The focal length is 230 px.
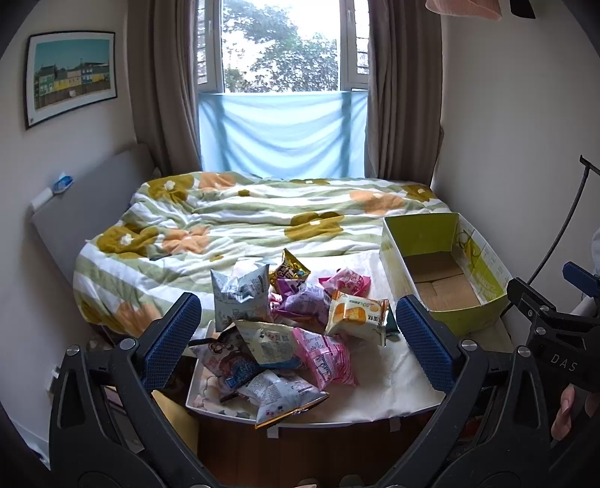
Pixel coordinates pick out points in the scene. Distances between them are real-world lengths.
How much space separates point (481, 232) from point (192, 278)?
1.464 m

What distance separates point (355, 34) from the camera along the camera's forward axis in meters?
1.176

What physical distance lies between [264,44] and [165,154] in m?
1.083

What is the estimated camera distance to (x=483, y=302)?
0.412 metres

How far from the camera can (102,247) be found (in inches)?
29.39

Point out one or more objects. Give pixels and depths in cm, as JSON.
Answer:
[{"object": "flowered quilt", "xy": [270, 225], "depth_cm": 110.7}, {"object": "empty yellow-green cardboard box", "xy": [443, 278], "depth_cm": 52.5}, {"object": "silver bag", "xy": [240, 293], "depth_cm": 37.2}, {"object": "white-covered table", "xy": [375, 398], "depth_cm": 31.0}, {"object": "orange-and-white bread packet", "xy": [356, 314], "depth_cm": 37.7}]

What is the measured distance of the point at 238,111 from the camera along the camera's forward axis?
1.494 meters

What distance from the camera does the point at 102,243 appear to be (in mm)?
759

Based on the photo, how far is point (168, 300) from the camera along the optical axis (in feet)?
2.430

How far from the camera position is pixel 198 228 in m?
1.112

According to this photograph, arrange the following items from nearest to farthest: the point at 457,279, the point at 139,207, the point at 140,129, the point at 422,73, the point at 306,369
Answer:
1. the point at 306,369
2. the point at 457,279
3. the point at 139,207
4. the point at 422,73
5. the point at 140,129

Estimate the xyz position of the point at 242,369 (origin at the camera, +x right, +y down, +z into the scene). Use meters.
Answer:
(-0.097, 0.231, 0.325)

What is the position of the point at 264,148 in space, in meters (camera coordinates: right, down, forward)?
(-0.271, -0.612, 1.661)

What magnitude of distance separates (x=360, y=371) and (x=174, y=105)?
1.675 meters

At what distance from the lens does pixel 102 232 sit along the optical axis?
85.9 cm

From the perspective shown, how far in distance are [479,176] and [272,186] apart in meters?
1.246

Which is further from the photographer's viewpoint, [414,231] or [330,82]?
[330,82]

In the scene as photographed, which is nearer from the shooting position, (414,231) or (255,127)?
(414,231)
